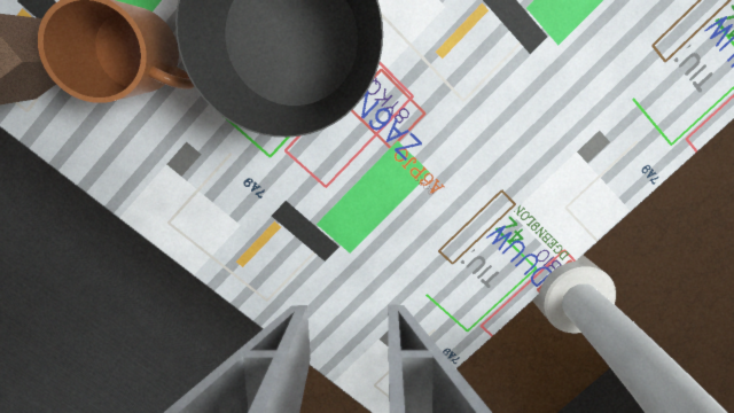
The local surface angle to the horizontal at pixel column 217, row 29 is 79°.
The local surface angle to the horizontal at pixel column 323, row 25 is 0°.
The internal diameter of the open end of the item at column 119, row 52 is 3.1 in.
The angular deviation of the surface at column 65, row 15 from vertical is 0°.
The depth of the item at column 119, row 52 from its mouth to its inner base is 3.8 in.
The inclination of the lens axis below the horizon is 73°.
